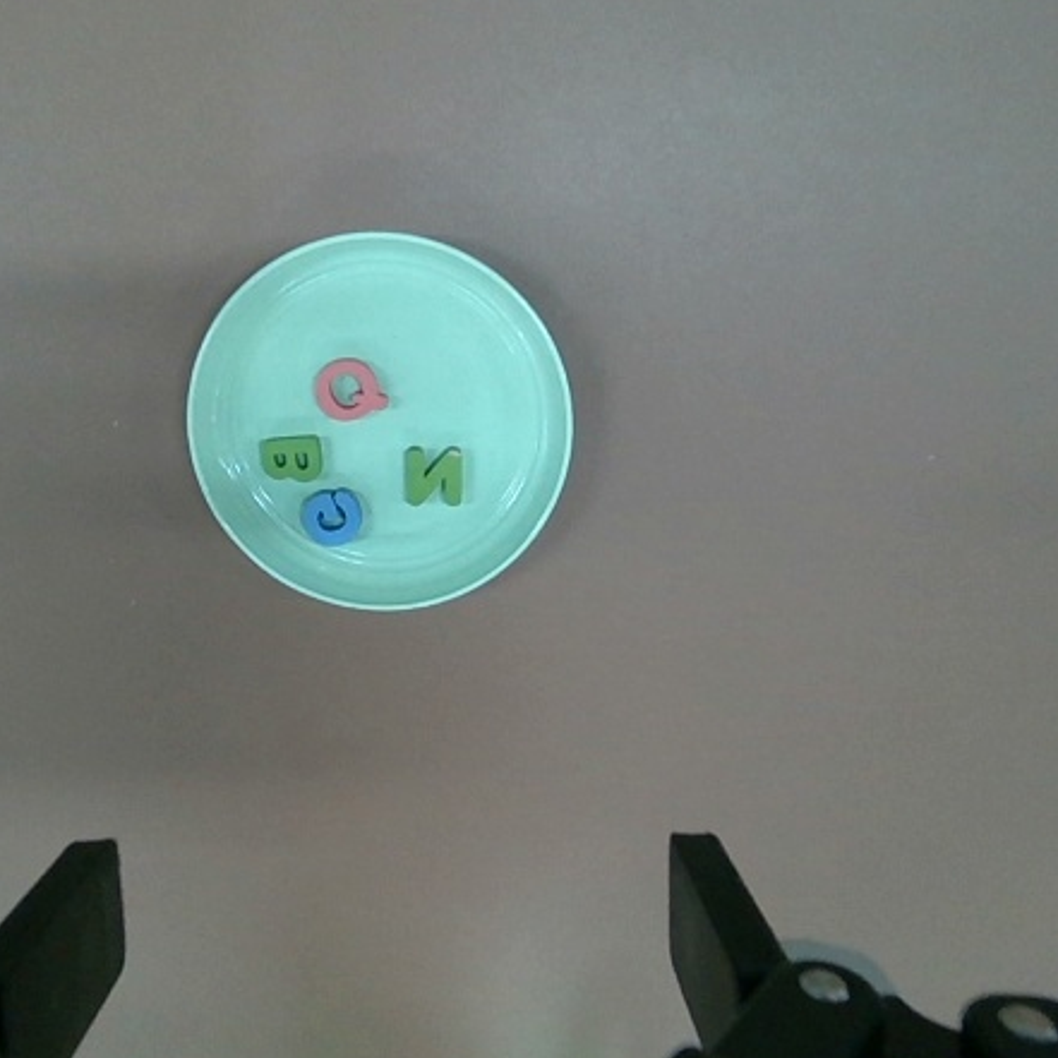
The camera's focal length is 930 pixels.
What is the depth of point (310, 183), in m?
0.46
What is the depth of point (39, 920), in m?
0.12
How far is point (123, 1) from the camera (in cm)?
44.0
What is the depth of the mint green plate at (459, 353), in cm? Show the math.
Real span ≈ 19.6 cm
Opposite edges: (244, 286), (515, 557)
Span in the image = √((515 - 244)² + (557 - 286)²) = 383 px
Depth = focal length · real span / span in the image = 930 · 19.6 / 383 = 47.6 cm
